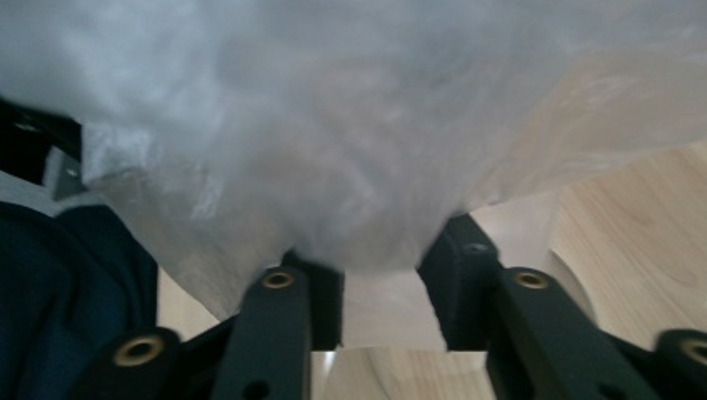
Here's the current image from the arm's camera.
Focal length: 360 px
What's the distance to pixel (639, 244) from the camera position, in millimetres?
~229mm.
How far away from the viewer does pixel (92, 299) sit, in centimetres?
~25.8cm.
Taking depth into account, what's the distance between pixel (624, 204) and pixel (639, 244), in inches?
~1.1in.
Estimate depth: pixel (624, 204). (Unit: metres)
~0.242m.
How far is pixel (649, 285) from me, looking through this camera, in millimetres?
~217mm.
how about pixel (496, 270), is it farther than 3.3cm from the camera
Yes.
